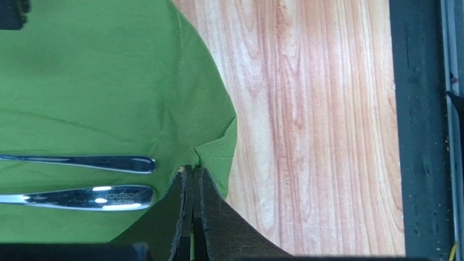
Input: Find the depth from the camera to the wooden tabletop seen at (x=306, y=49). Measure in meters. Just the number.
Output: 0.208
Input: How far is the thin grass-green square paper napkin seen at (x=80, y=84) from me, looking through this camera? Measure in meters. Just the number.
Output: 0.198
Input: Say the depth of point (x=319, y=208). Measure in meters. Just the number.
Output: 0.212
